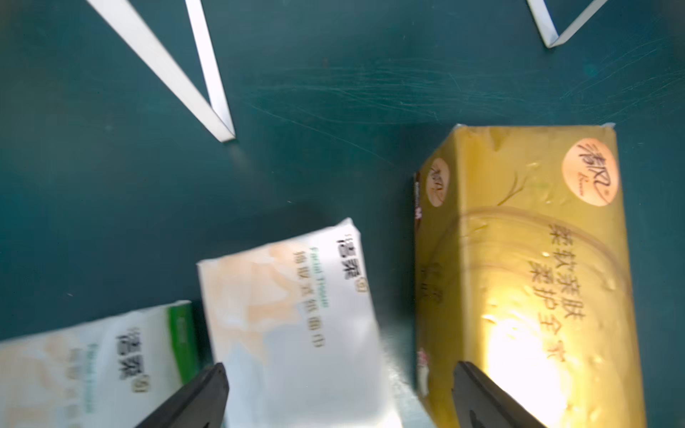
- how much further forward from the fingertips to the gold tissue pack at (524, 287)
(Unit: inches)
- 0.9in
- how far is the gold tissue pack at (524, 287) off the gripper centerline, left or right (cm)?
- 8.6cm to the right
